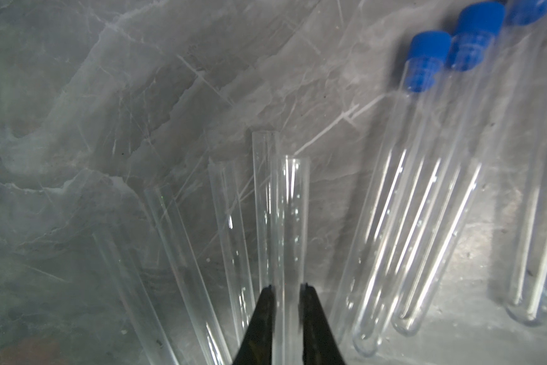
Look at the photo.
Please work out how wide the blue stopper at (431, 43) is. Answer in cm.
1.5 centimeters.
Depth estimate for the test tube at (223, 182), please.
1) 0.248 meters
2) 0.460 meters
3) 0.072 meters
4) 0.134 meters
4)
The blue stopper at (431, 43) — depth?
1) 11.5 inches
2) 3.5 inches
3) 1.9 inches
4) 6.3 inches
2)
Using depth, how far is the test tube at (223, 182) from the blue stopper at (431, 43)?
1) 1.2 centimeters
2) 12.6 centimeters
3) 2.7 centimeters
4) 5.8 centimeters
2)
